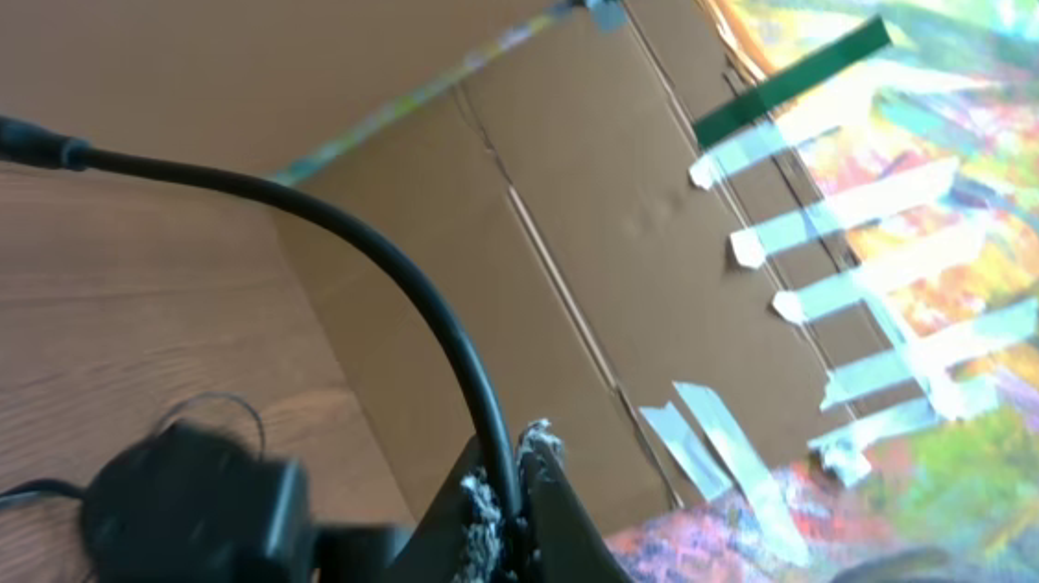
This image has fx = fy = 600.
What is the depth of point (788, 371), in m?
0.922
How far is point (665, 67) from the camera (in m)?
0.965
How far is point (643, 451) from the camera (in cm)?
97.7
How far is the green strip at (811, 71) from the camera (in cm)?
86.2
